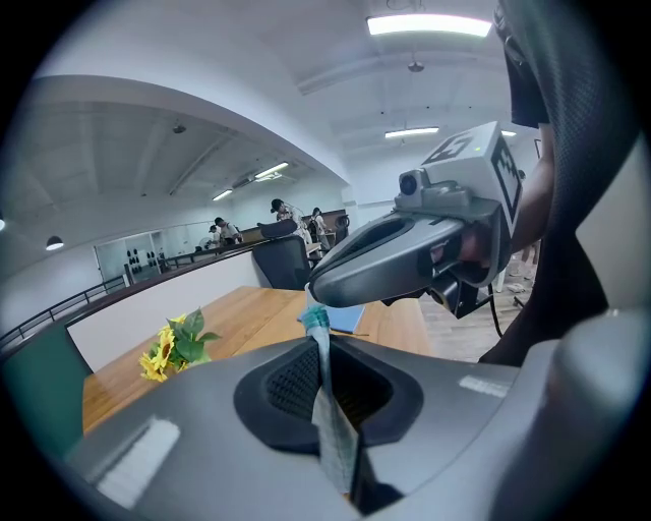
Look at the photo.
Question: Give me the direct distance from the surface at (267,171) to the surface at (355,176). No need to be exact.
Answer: 266 centimeters.

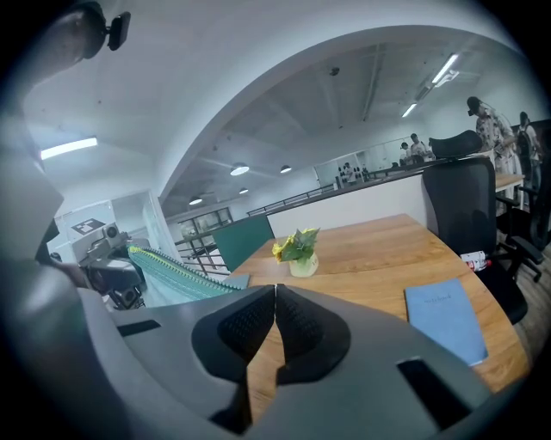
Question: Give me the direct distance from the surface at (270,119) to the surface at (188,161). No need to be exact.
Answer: 245 centimeters.

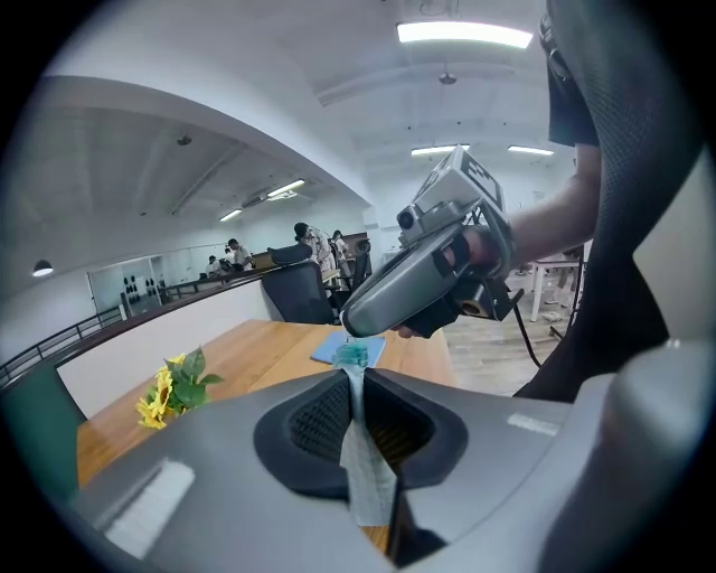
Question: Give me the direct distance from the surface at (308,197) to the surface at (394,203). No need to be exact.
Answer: 250 centimeters.

